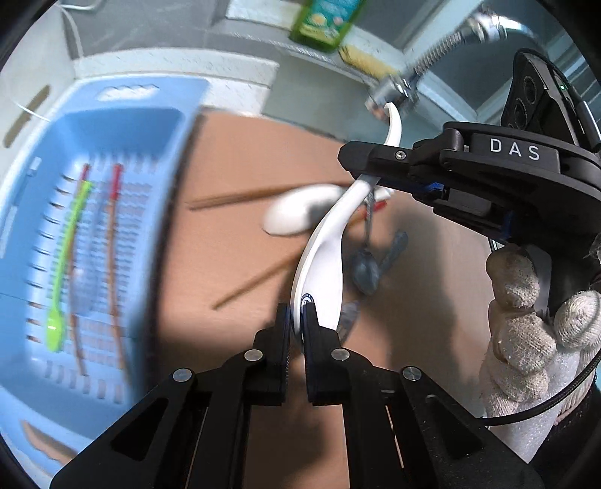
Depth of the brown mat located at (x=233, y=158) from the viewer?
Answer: Around 0.221 meters.
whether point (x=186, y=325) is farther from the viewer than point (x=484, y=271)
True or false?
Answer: False.
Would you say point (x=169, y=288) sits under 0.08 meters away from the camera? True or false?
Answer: False.
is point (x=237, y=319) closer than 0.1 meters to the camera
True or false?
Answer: False.
